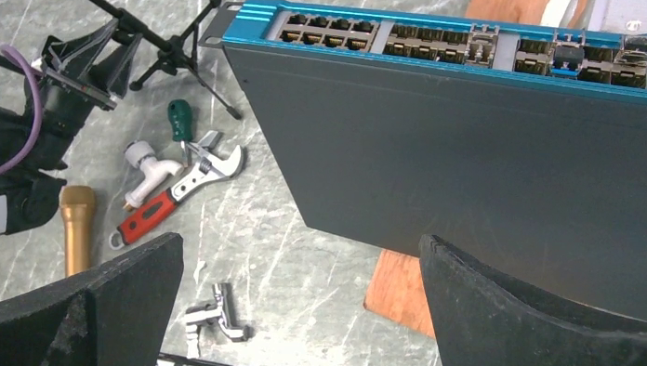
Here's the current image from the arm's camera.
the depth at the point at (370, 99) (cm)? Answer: 24.8
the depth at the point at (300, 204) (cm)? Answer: 44.1
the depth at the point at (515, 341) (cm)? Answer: 7.5
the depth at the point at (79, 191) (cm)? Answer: 59.1
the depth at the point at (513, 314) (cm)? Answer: 7.6
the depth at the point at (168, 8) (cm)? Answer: 63.6
